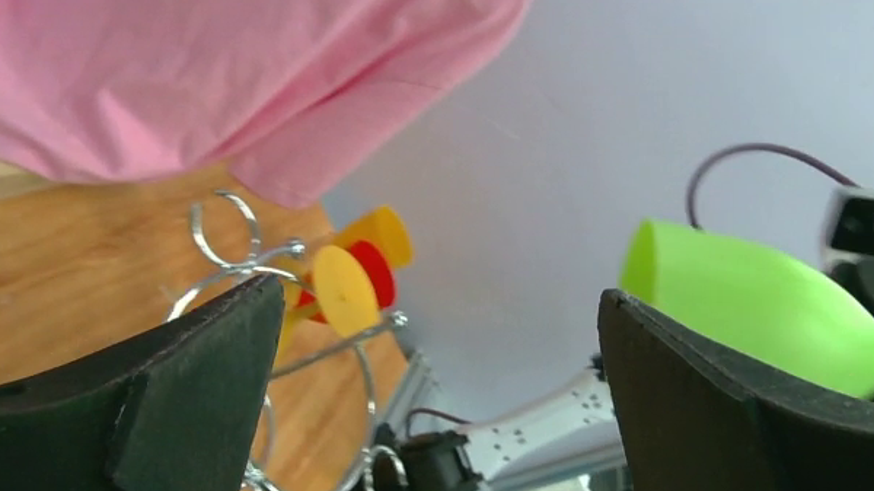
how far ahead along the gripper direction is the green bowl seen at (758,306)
approximately 0.039 m
